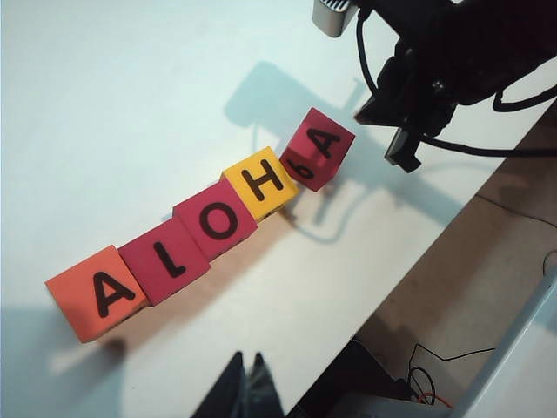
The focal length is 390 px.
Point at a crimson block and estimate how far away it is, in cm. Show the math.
Position in the image: (312, 157)
Endpoints: (297, 180), (335, 122)
Apparent size = sqrt((335 - 297)^2 + (180 - 122)^2) = 69 px
True size: about 6.4 cm
Depth = focal length * true size / apparent size = 390 * 6.4 / 69 = 36.2 cm
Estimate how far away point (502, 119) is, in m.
0.51
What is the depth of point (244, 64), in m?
0.42
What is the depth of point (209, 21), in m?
0.42
